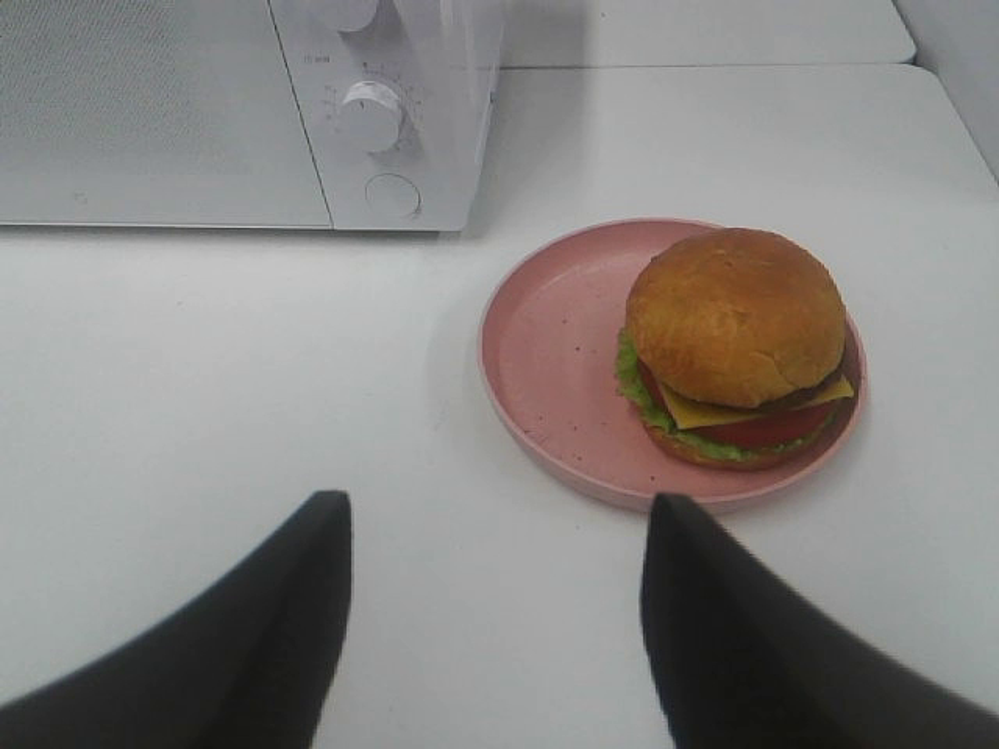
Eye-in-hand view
The burger seen at (734,334) lands on which side, left or right, if the image is flipped top-to-bottom?
=> right
If someone accidentally deleted half the image and the burger seen at (734,334) survived, which half went, left or right?
=> left
